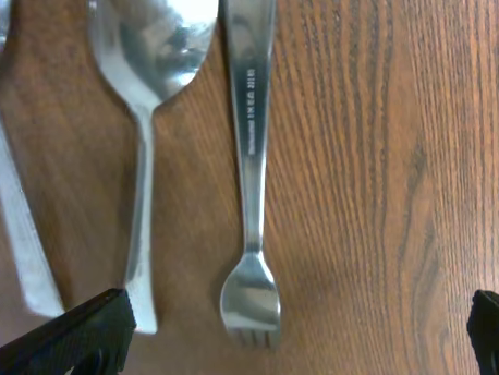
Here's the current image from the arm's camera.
1. Quick one: in the hand's frame, is the spoon at [153, 19] up or down from the tool line, and how far? In m, please. Tell me briefly.
Around 0.070m up, I think.
2. How far is the spoon at [153, 19] beyond where the jaws currently end, along the gripper axis? In m, please. Tell me briefly.
Approximately 0.054m.
3. My fingers vs the spoon at [153, 19]: how far apart, left to right? In m, please. Tell me briefly.
About 0.047m left.
